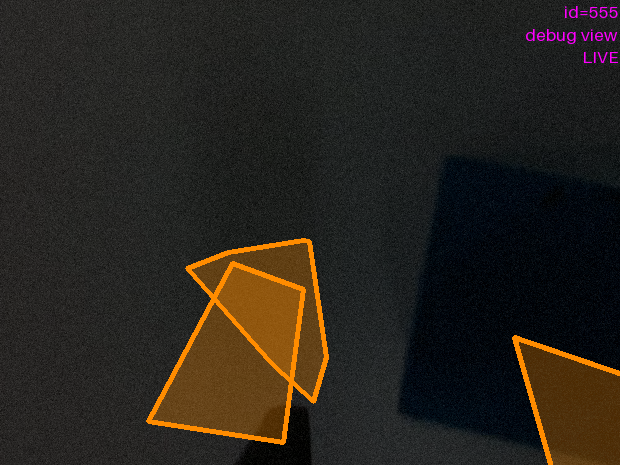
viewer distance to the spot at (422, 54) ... 177 millimetres
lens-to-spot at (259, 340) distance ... 186 millimetres
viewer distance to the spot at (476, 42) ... 175 millimetres
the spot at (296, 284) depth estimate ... 184 millimetres
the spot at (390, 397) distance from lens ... 181 millimetres
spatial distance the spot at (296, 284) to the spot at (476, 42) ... 71 millimetres
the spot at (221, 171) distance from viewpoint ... 186 millimetres
